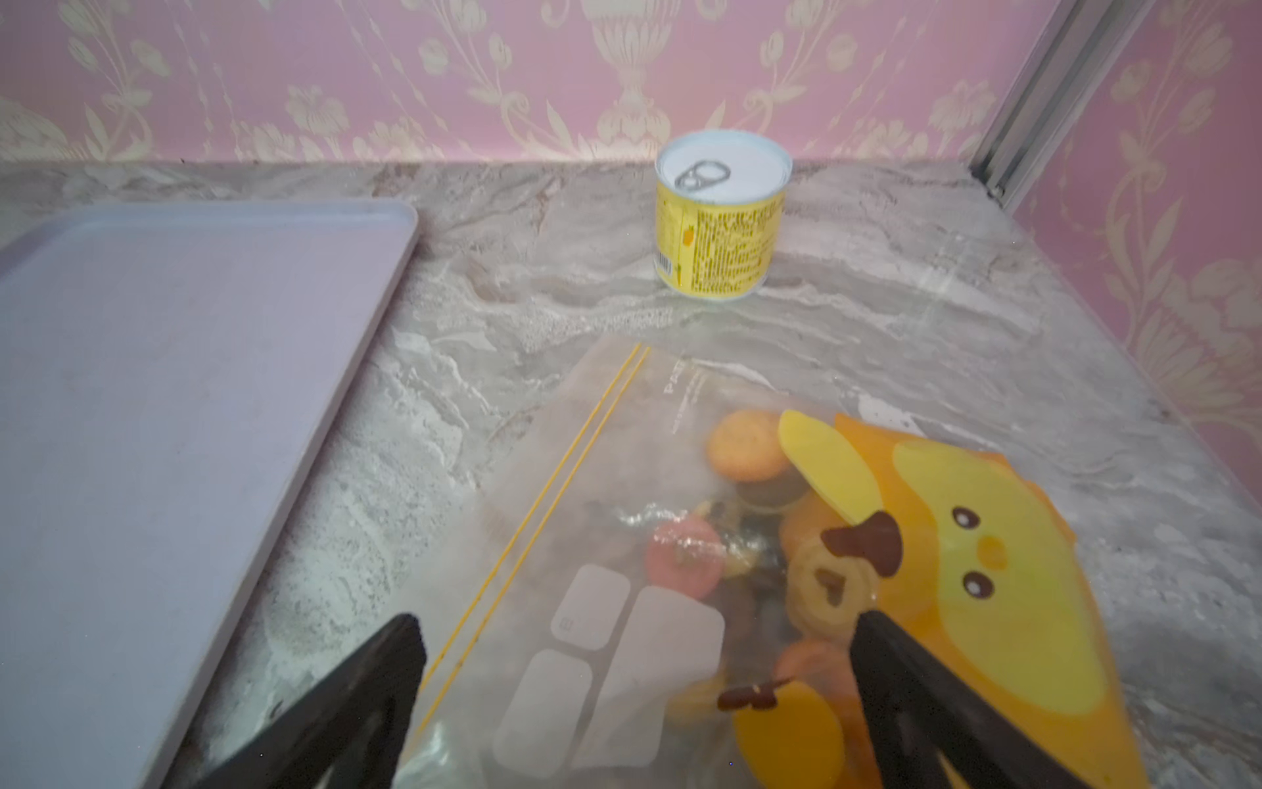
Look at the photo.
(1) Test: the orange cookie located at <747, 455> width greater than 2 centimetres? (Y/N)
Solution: Y
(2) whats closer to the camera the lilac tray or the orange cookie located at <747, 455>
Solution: The orange cookie
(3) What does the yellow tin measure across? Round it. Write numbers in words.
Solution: Seven centimetres
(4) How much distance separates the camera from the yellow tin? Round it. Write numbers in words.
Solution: Twenty-four centimetres
